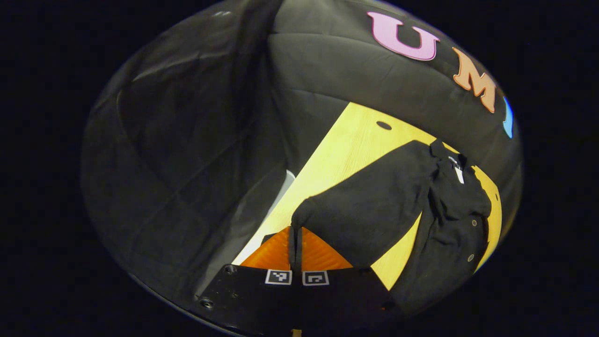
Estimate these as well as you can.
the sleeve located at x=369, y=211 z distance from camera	0.18 meters
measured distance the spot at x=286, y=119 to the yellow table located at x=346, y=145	0.55 meters
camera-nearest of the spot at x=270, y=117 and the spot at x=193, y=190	the spot at x=193, y=190
